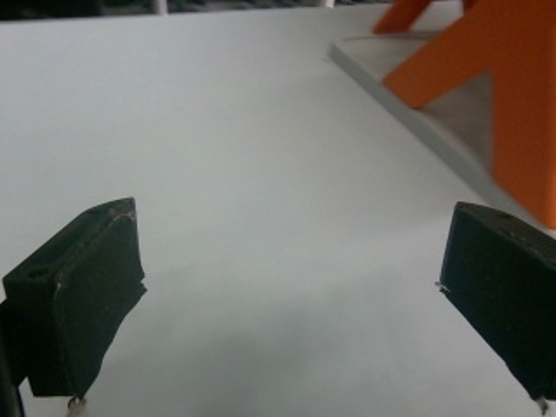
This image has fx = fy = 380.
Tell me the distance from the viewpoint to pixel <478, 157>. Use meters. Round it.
Approx. 0.22 meters
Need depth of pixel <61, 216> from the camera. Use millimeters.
Approx. 173 millimeters
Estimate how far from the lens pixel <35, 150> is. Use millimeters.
Approx. 202 millimeters
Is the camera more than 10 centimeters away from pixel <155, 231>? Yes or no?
Yes
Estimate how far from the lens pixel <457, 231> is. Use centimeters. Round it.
Approx. 10 centimeters
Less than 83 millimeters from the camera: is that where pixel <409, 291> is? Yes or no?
No
